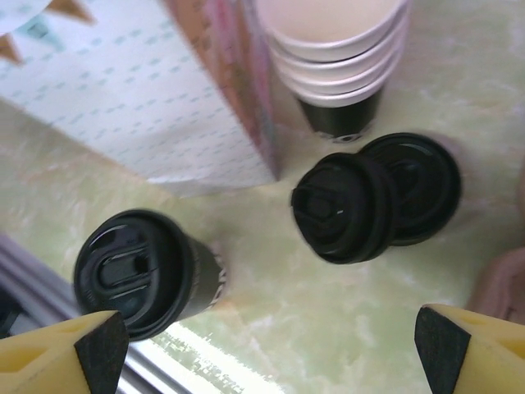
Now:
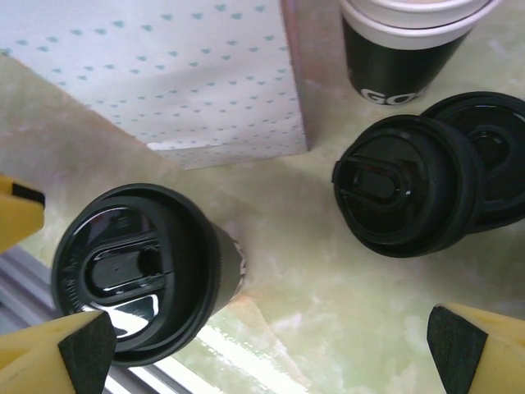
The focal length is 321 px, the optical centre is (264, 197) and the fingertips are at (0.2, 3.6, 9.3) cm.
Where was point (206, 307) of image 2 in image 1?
[183, 297]
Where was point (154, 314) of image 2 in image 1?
[143, 301]
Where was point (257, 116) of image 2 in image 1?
[225, 157]
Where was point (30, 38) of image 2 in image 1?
[67, 116]
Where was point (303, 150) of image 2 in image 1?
[273, 181]
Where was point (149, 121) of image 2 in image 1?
[147, 162]
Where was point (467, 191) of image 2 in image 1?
[381, 210]
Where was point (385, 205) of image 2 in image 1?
[324, 223]
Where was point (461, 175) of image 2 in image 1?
[376, 198]
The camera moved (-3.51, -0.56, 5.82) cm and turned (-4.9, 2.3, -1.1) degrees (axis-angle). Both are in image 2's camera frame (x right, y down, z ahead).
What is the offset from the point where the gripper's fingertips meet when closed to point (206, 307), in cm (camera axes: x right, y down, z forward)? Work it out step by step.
In image 1: (183, 297)
Lens distortion: small
With the camera's turn undone = (183, 297) rotated by (4.9, -2.3, 1.1) degrees = (169, 267)
Shift in y = 267 - 307 = -40 px
Pixels from centre = 267 - 197 = 70 px
Depth = (focal length × move down - pixels from centre × move ahead) / shift = (321 × (-0.56) - 70 × 5.82) / (-40) = (-179.76 - 407.4) / (-40) = -587.16 / (-40) = 14.7 cm
Right of the camera = (x - centre x) × depth / focal length = (206 - 264) × 14.7 / 321 = -2.7 cm
Down from the camera = (y - centre y) × depth / focal length = (307 - 197) × 14.7 / 321 = 5.0 cm
Offset = (right, down, depth) - fingertips = (-2.7, 5.0, 14.7) - (0.2, 3.6, 9.3) = (-2.9, 1.4, 5.4) cm
Would closing now pinch that exact spot? no
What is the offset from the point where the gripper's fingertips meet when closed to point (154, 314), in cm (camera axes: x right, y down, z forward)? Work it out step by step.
In image 1: (143, 301)
Lens distortion: small
With the camera's turn undone = (143, 301) rotated by (4.9, -2.3, 1.1) degrees = (129, 270)
Shift in y = 270 - 314 = -44 px
Pixels from centre = 270 - 197 = 73 px
Depth = (focal length × move down - pixels from centre × move ahead) / shift = (321 × (-0.56) - 73 × 5.82) / (-44) = (-179.76 - 424.86) / (-44) = -604.62 / (-44) = 13.7 cm
Right of the camera = (x - centre x) × depth / focal length = (154 - 264) × 13.7 / 321 = -4.7 cm
Down from the camera = (y - centre y) × depth / focal length = (314 - 197) × 13.7 / 321 = 5.0 cm
Offset = (right, down, depth) - fingertips = (-4.7, 5.0, 13.7) - (0.2, 3.6, 9.3) = (-4.9, 1.4, 4.4) cm
Would closing now pinch that exact spot? no
